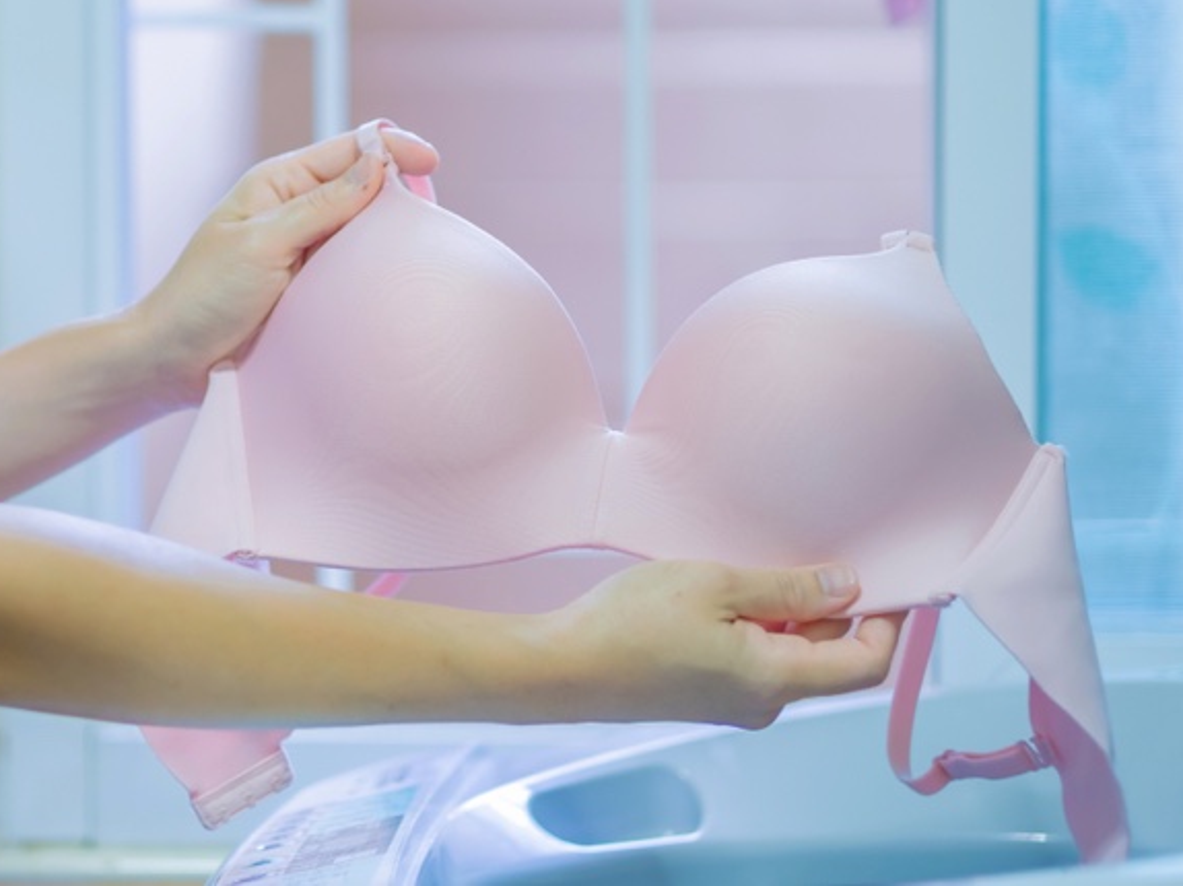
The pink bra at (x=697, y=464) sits 100.4 centimetres from the camera.
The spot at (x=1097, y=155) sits 134.0 centimetres from the camera.
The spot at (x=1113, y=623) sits 135.6 centimetres from the camera.
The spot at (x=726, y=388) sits 100.1 centimetres from the camera.
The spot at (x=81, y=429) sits 113.1 centimetres from the camera.
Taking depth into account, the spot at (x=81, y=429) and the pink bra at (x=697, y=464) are 28.9 centimetres apart.
